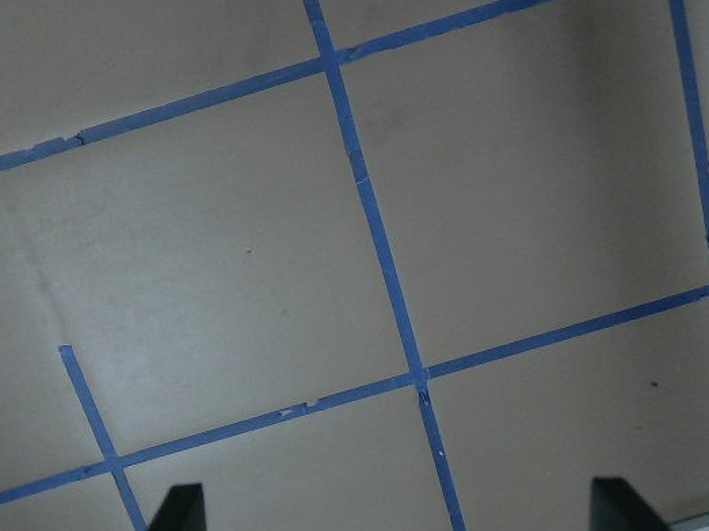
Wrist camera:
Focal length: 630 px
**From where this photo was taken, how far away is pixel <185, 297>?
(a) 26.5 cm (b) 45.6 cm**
b

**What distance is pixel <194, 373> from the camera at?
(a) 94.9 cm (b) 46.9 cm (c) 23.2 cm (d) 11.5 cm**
b

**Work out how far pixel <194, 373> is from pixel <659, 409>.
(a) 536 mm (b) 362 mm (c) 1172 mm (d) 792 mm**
b

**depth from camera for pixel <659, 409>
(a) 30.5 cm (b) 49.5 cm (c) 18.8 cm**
b

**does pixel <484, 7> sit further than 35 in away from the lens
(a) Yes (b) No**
b

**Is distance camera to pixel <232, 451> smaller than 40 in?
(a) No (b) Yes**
b

